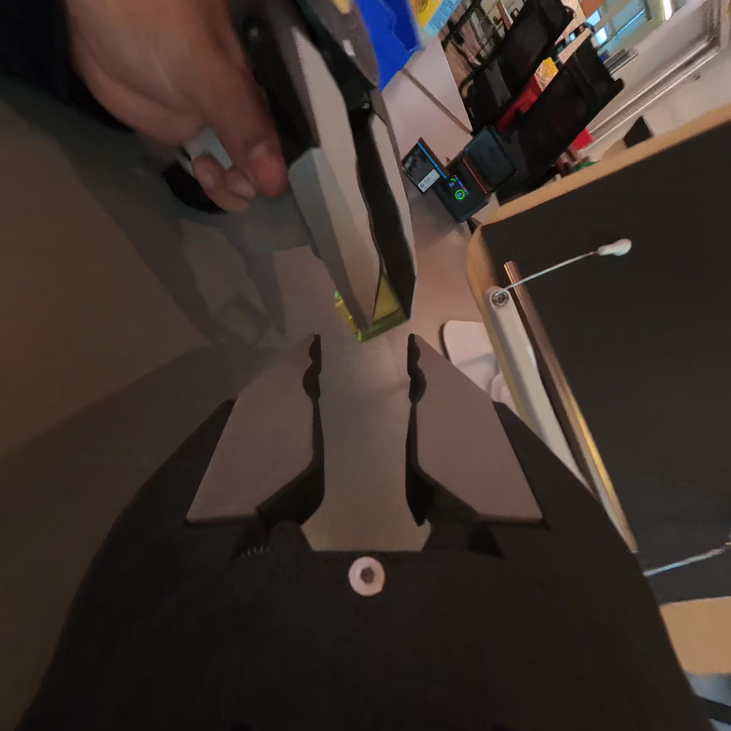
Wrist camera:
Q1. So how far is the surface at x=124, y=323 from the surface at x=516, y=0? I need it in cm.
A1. Roughly 764.2 cm

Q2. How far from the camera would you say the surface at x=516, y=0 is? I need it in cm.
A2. Roughly 472.9 cm

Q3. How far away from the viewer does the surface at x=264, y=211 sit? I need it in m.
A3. Roughly 0.134 m

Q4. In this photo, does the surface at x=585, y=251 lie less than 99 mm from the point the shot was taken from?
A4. No

